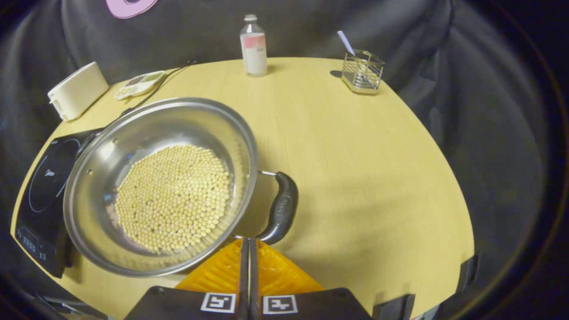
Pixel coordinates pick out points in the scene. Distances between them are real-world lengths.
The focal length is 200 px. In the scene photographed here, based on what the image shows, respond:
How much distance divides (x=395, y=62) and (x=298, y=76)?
429 millimetres

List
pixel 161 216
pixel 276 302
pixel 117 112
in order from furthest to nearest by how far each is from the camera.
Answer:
pixel 117 112, pixel 161 216, pixel 276 302

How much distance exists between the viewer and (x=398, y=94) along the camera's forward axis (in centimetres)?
69.7

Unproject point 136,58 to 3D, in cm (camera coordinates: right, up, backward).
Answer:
(-55.5, 46.2, -49.9)

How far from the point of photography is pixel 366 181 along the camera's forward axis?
0.263 metres

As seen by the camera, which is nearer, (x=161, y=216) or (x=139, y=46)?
(x=161, y=216)

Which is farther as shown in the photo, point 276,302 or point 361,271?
point 361,271

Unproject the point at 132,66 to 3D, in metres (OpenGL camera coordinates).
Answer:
(-0.593, 0.442, -0.522)

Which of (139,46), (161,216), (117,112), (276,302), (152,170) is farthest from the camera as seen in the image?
(139,46)

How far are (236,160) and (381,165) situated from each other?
0.219m

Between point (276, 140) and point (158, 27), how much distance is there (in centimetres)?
64.0

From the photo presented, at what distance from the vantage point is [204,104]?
0.253 m

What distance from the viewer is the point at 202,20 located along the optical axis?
43.8cm

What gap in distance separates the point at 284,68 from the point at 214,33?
28.3 cm

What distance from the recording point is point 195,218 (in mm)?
213

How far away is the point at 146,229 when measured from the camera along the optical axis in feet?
0.626

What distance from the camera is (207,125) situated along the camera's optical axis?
0.868 feet

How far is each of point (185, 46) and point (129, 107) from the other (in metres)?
0.344

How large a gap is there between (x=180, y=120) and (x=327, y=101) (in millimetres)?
297

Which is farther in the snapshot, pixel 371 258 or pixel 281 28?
pixel 281 28

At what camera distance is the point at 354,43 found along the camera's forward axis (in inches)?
20.83

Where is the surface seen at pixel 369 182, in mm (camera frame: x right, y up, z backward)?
(123, -35, -262)

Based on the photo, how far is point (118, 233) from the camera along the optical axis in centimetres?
17.0
